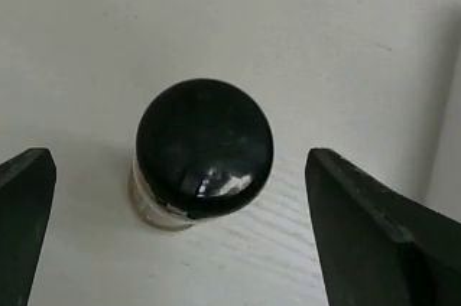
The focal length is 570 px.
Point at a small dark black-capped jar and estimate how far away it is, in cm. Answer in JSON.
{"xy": [204, 145], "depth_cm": 16.3}
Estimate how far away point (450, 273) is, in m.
0.067
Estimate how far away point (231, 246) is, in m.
0.259
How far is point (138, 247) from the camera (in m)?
0.252
